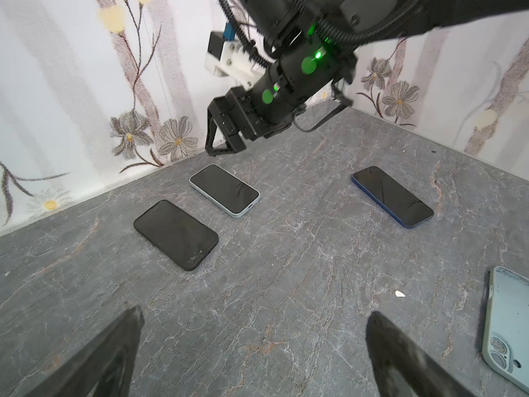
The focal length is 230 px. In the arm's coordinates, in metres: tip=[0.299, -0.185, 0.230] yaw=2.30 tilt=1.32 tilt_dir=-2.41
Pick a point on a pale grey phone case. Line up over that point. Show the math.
Pale grey phone case: pixel (525, 337)
Going straight down, the gripper lands: below the picture
Gap right in the picture ≈ 0.330 m
Gap up in the picture ≈ 0.058 m
Picture right, in the arm's axes = (cos(yaw), sin(yaw)) = (cos(2.30), sin(2.30)) = (-0.666, 0.746)
Picture up, in the arm's axes = (-sin(yaw), cos(yaw)) = (-0.746, -0.666)
Move = gap right × picture right + gap up × picture up = 0.330 × (-0.666, 0.746) + 0.058 × (-0.746, -0.666) = (-0.263, 0.208) m
New position = tip + move = (0.299, -0.185) + (-0.263, 0.208) = (0.036, 0.023) m
Length of the move = √((-0.263)² + 0.208²) = 0.335 m
Lined up to begin with (within 0.02 m)? 0.335 ≥ 0.02, so no
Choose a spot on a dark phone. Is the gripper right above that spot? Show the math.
Dark phone: pixel (389, 194)
Going straight down, the gripper lands: below the picture
Gap right in the picture ≈ 0.265 m
Gap up in the picture ≈ 0.289 m
Picture right, in the arm's axes = (cos(yaw), sin(yaw)) = (cos(2.30), sin(2.30)) = (-0.666, 0.746)
Picture up, in the arm's axes = (-sin(yaw), cos(yaw)) = (-0.746, -0.666)
Move = gap right × picture right + gap up × picture up = 0.265 × (-0.666, 0.746) + 0.289 × (-0.746, -0.666) = (-0.392, 0.005) m
New position = tip + move = (0.299, -0.185) + (-0.392, 0.005) = (-0.093, -0.180) m
Length of the move = √((-0.392)² + 0.005²) = 0.392 m
Lined up (within 0.02 m)? 0.392 ≥ 0.02, so no
